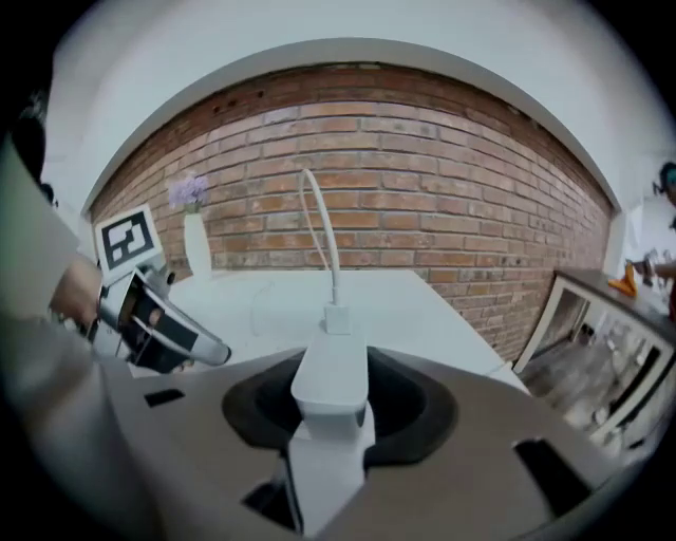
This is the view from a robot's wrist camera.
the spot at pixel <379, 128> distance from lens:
38.2 centimeters.
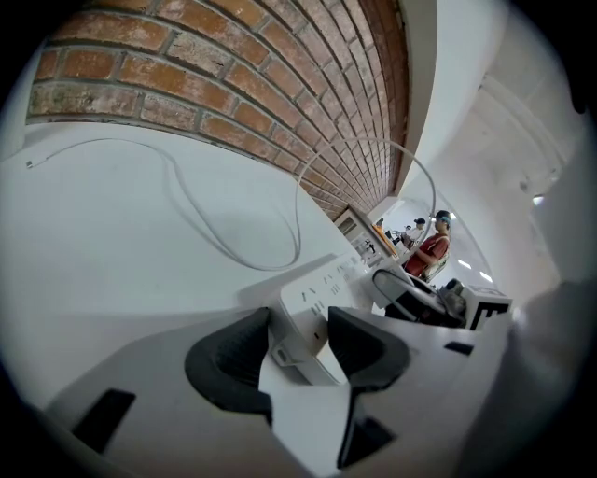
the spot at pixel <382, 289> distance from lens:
15.7 centimeters.
